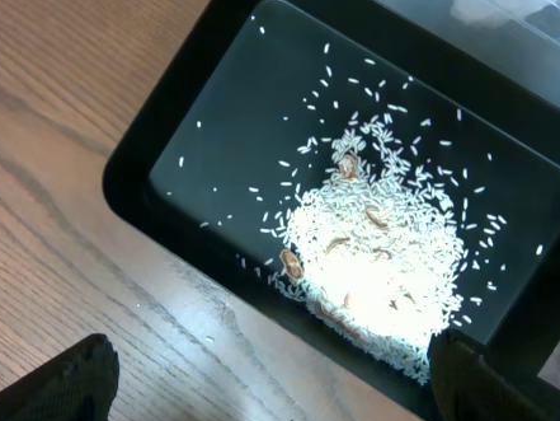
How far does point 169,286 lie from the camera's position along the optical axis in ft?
0.929

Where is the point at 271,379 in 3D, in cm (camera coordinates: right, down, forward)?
(-0.6, 11.4, 27.8)

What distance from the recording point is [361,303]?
10.63 inches

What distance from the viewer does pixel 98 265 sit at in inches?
11.25

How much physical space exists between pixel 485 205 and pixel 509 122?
54 mm

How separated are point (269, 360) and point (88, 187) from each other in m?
0.174

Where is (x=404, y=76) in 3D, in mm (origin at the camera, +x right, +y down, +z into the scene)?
(82, -88, 274)

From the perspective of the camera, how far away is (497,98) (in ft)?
0.825

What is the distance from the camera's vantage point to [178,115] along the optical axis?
0.274 m

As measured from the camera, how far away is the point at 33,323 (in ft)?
0.942

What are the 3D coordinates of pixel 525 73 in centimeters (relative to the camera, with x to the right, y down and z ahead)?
(13.5, -7.6, 23.0)

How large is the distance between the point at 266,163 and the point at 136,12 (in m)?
0.144

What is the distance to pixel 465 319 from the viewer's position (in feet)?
0.884

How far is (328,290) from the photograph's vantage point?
27.2cm

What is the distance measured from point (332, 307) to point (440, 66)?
0.543 feet

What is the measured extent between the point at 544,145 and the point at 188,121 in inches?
9.09

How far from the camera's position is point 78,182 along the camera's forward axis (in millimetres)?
288

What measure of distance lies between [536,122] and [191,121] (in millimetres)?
217
